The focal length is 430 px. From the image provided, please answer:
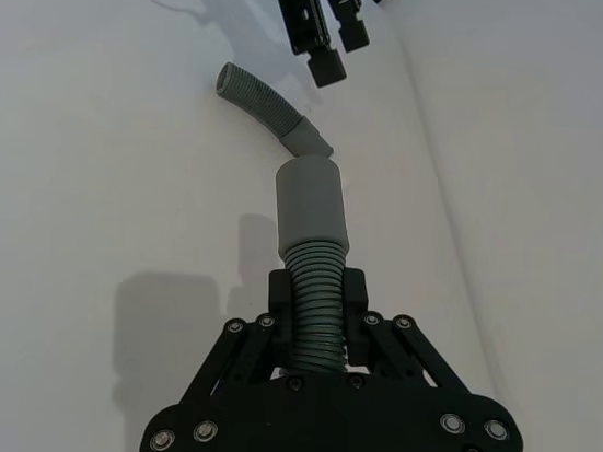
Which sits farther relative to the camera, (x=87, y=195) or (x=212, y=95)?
(x=212, y=95)

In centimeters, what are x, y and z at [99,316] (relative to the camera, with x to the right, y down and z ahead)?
(-8.6, 3.8, 18.0)

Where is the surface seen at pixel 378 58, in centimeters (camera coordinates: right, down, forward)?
(11.0, -24.1, 61.8)

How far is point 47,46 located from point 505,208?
505 mm

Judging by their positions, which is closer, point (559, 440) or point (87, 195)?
point (87, 195)

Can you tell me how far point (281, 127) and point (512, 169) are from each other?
34.4 cm

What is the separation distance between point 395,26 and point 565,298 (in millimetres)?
542

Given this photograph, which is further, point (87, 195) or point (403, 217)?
point (403, 217)

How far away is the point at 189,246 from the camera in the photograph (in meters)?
0.238

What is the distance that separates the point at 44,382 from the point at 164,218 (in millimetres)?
103

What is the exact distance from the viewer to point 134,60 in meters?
0.272

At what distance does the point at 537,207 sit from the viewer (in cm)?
50.5

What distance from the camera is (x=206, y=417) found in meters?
0.107

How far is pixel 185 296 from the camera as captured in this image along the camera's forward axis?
0.218 meters

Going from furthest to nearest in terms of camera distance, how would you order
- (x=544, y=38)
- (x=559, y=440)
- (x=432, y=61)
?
(x=432, y=61) > (x=544, y=38) > (x=559, y=440)

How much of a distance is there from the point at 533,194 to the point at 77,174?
0.493m

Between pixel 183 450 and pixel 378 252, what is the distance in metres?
0.315

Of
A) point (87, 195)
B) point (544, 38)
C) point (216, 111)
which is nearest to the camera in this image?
point (87, 195)

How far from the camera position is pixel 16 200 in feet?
0.594

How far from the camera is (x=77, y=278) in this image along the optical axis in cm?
18.2

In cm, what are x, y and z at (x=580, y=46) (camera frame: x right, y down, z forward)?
(32.9, -21.2, 50.5)

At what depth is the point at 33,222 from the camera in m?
0.181

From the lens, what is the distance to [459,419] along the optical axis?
0.345 ft
